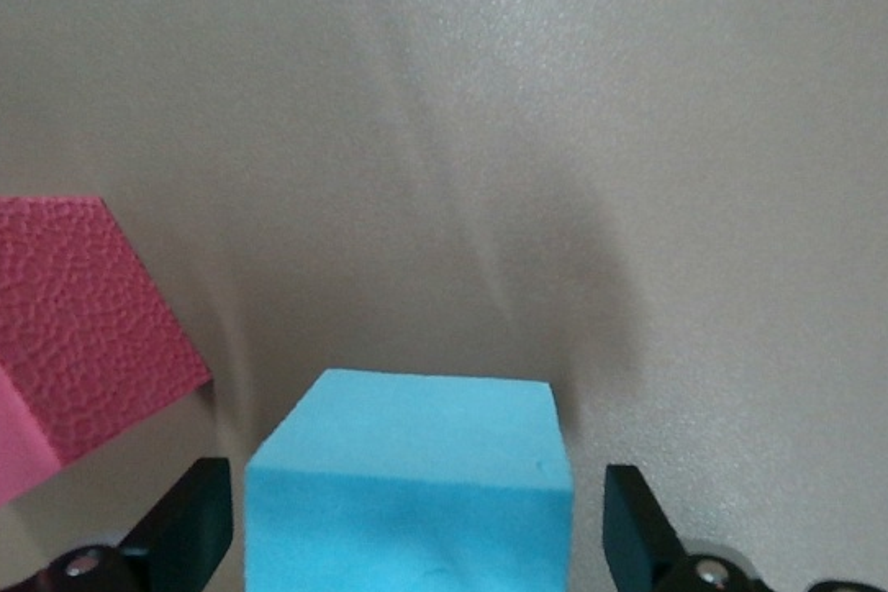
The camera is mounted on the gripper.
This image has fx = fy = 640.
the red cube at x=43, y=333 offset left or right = Left: 75 mm.
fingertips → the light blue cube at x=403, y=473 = 51 mm.
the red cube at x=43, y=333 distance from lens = 129 mm.
